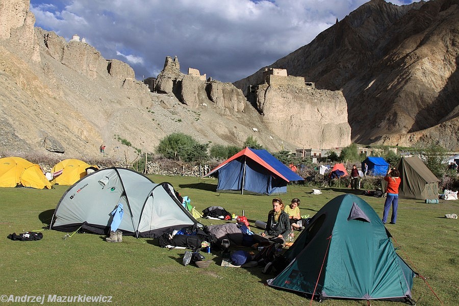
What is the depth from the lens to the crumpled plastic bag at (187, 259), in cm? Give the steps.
Edge pixels: (189, 250), (185, 266)
Actual span parallel to the image plane ≈ 29.7 cm
Span in the image = √((189 - 185)² + (266 - 250)²) = 16 px
Focal length ≈ 410 px
Depth = focal length × actual span / span in the image = 410 × 29.7 / 16 = 761.1 cm
